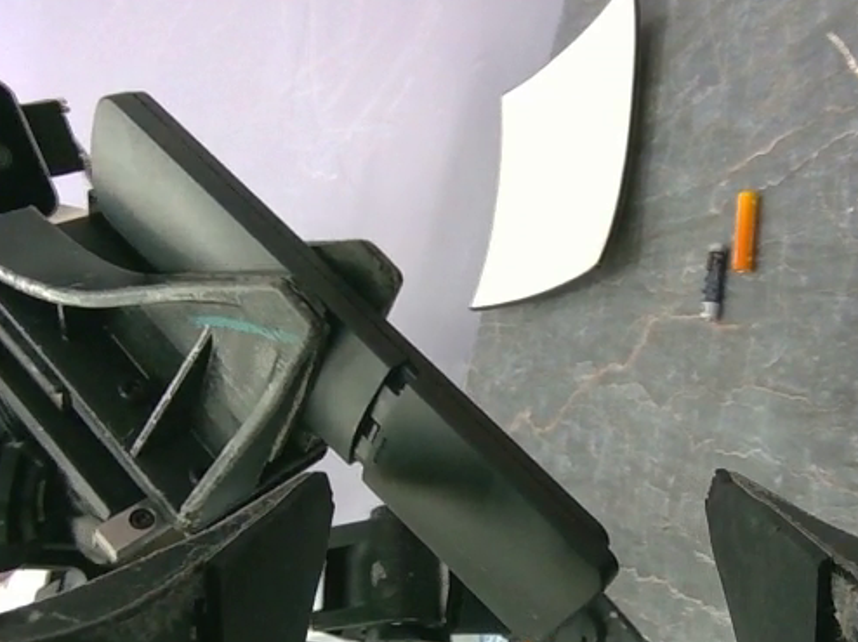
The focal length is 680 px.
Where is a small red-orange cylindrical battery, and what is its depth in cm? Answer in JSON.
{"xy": [747, 200], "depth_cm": 35.6}
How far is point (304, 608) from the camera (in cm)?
13.3
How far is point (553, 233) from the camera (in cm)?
53.2
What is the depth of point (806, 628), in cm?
10.0
